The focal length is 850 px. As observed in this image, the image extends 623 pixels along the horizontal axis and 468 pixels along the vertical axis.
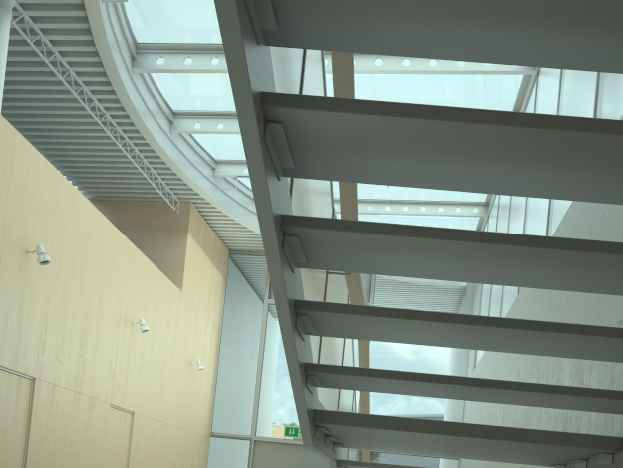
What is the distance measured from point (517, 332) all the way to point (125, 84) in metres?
7.68

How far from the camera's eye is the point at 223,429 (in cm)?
1585

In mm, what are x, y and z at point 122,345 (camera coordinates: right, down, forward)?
(-2390, 1399, 10896)

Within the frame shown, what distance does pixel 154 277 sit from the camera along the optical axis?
12175 mm

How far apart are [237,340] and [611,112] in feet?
38.1

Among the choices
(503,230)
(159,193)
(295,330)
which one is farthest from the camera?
(159,193)

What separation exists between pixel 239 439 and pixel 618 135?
14.2 m

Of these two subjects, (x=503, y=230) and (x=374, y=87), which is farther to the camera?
(x=503, y=230)

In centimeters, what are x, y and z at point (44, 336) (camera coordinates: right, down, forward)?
(-265, 102, 866)

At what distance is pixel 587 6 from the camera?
2.08 meters

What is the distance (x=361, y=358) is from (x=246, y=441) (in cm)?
995

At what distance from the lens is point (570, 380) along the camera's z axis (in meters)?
5.43

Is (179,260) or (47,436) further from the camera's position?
(179,260)

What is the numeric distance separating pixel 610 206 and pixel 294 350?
8.20 ft

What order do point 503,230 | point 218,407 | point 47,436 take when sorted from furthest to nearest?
point 218,407 → point 503,230 → point 47,436

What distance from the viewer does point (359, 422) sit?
4052 mm

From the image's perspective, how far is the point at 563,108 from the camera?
7.64 m

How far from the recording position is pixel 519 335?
3217 millimetres

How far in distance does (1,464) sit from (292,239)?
5.96 m

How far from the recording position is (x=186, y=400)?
46.0 ft

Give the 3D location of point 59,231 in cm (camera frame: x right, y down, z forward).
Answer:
(-252, 1, 905)

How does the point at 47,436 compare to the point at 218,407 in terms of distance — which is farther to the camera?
the point at 218,407

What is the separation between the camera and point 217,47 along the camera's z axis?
10.3m
